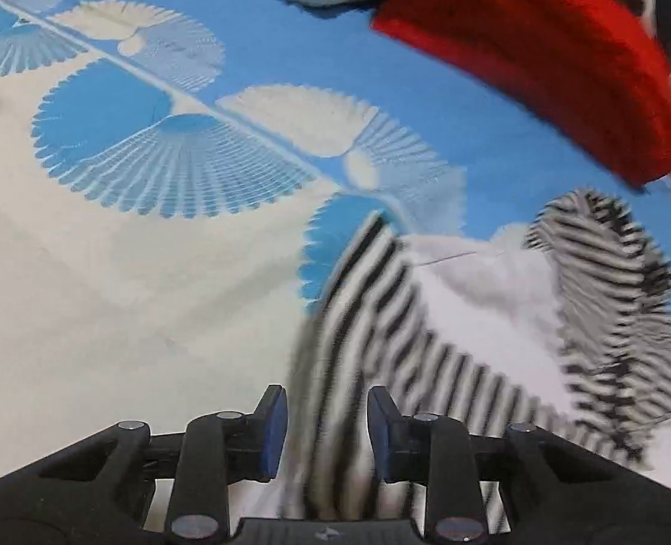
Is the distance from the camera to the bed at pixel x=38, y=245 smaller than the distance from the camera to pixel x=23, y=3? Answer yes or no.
yes

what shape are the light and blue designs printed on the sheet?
they're shaped like open fans with scalloped edges.

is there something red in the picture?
yes, there's a red fabric item in the upper right.

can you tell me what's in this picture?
a gripper is reaching toward a black and white striped piece of clothing on a blue and cream patterned sheet, with a red fabric item in the upper right.

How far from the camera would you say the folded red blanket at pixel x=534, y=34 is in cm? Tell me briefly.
55.9 centimetres, roughly.

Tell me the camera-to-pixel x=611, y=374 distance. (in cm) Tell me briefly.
Approximately 34.7 centimetres.

